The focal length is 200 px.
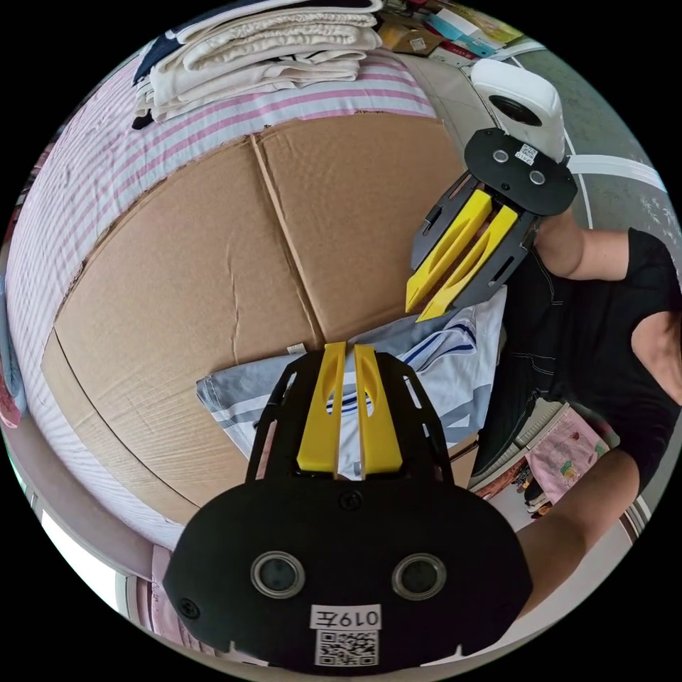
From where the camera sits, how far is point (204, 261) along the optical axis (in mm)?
184

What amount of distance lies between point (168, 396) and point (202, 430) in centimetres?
8.1

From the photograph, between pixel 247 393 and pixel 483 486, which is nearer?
pixel 247 393

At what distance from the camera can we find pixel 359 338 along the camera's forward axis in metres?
0.25

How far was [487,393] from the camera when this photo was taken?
14.58 inches

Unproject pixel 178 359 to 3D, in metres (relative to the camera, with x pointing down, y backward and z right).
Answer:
(0.018, -0.219, -0.230)

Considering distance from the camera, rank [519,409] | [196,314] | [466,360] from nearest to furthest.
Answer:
1. [196,314]
2. [466,360]
3. [519,409]

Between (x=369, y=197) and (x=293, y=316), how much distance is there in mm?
169

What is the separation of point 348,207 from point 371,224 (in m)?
0.03

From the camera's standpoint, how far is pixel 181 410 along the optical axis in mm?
248

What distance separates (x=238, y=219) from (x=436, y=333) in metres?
0.28

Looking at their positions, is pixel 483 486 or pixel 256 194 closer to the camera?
pixel 256 194

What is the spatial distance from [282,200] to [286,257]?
6.6 centimetres

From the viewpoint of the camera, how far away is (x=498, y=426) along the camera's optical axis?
62.6 centimetres

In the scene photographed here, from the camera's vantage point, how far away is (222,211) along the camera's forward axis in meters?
0.17

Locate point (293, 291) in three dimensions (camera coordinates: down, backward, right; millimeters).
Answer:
(-64, -222, -59)

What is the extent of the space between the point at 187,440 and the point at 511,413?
38.87 inches

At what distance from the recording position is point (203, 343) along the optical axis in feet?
0.72

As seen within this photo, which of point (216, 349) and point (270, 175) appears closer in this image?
point (270, 175)

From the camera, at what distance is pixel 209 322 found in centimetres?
21.2

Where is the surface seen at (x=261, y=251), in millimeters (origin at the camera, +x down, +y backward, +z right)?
(-105, -196, -92)

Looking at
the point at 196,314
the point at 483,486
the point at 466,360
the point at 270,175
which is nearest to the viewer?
the point at 270,175

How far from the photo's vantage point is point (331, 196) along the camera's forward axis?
187mm
